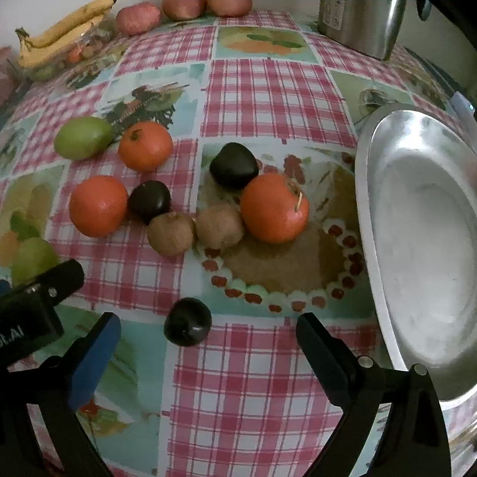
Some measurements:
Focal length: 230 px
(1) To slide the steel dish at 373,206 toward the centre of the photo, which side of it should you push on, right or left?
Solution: right
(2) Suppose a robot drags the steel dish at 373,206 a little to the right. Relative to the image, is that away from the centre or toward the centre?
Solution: away from the centre
